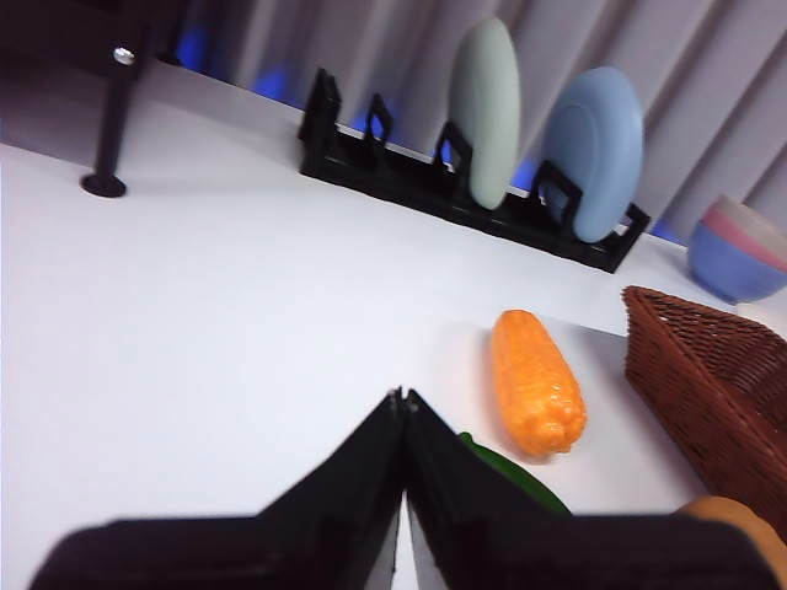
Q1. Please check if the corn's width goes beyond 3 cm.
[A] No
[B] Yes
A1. [B] Yes

